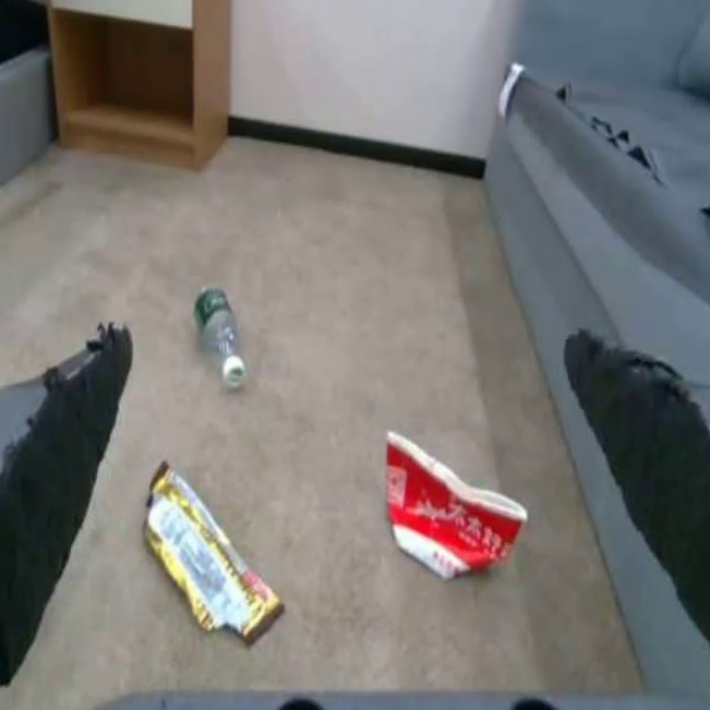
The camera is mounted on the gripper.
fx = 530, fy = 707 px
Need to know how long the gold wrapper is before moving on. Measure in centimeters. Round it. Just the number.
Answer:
18
